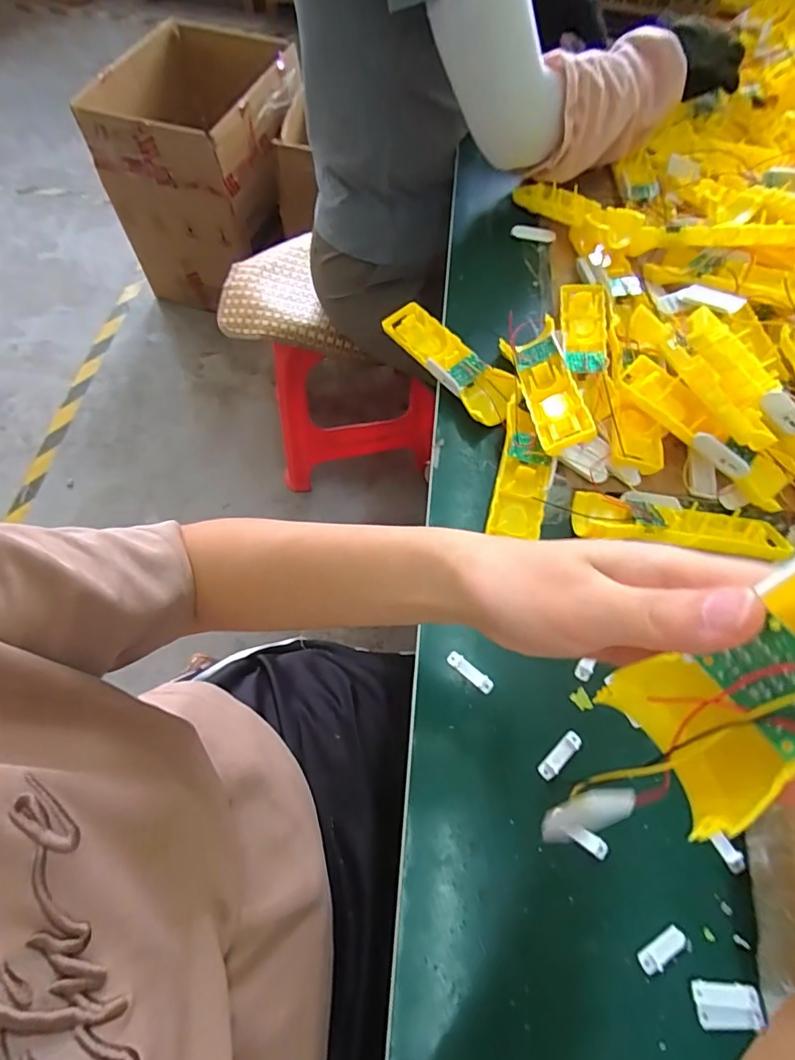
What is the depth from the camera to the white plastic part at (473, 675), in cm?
36.9
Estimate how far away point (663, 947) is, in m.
0.30
